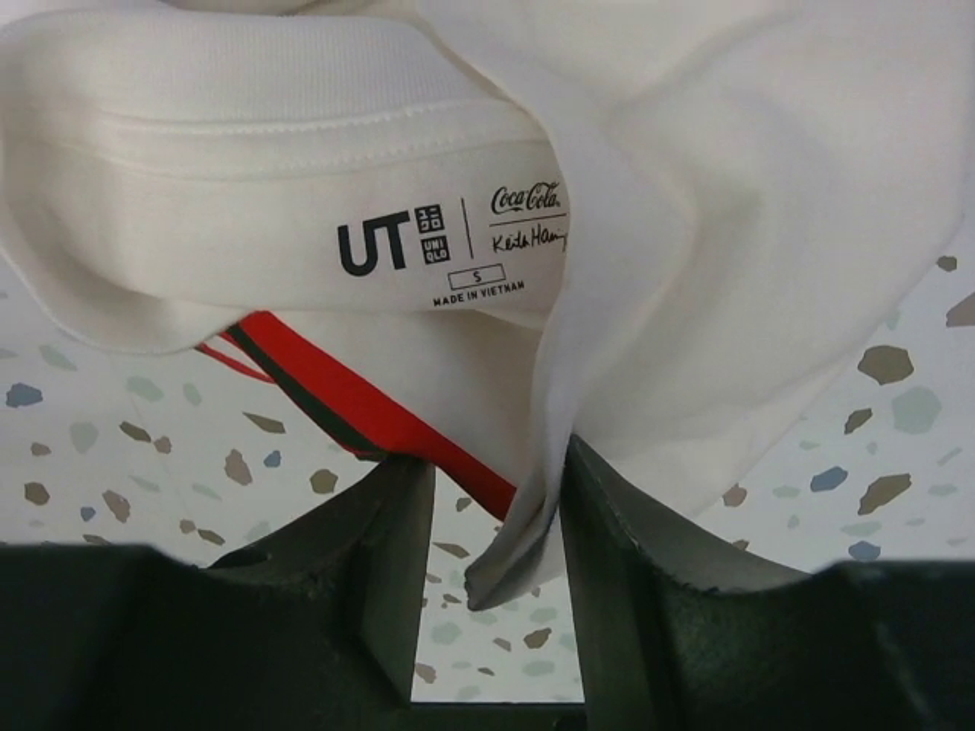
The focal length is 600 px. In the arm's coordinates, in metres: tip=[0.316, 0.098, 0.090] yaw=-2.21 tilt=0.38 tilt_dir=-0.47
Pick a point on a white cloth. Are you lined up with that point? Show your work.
White cloth: at (759, 159)
Going straight down, the gripper lands at: (493, 446)
Error right in the image ≈ 0.066 m
Error up in the image ≈ 0.062 m
Image right, in the arm's axes = (cos(yaw), sin(yaw)) = (cos(-2.21), sin(-2.21)) = (-0.597, -0.803)
Image up, in the arm's axes = (-sin(yaw), cos(yaw)) = (0.803, -0.597)
Move = error right × image right + error up × image up = 0.066 × (-0.597, -0.803) + 0.062 × (0.803, -0.597) = (0.010, -0.090) m
New position = tip + move = (0.316, 0.098) + (0.010, -0.090) = (0.326, 0.008) m
Length of the move = √(0.010² + (-0.090)²) = 0.091 m
Lined up (within 0.02 m)? 0.091 ≥ 0.02, so no
